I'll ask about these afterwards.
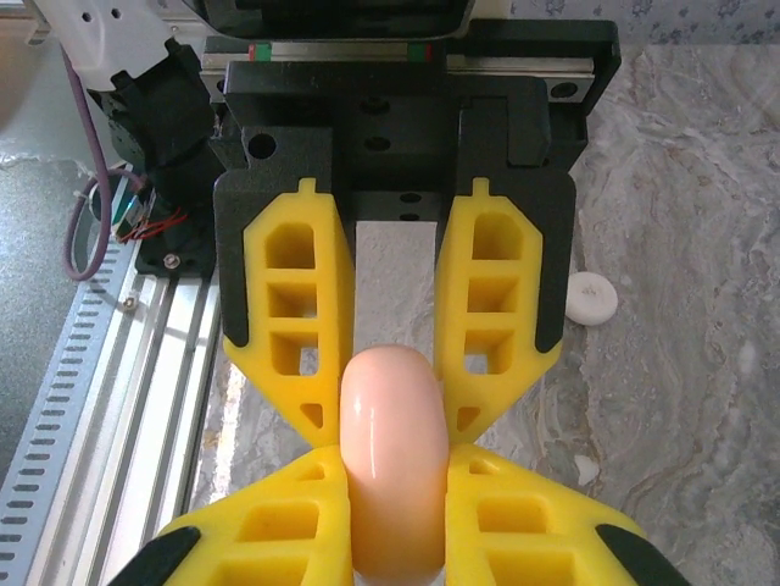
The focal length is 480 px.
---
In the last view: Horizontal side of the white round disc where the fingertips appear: left
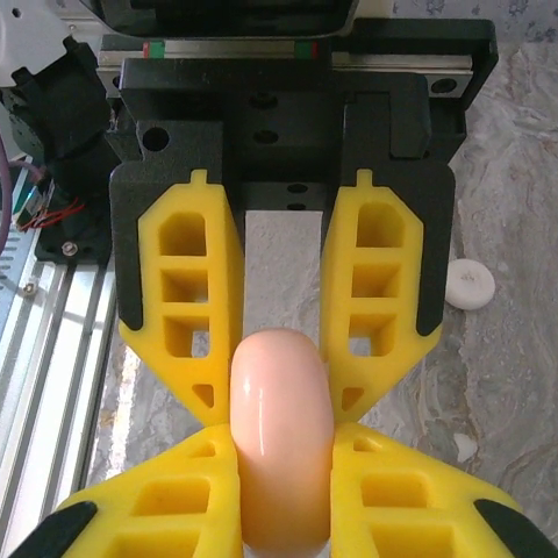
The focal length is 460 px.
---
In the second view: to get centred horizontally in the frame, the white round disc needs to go left.
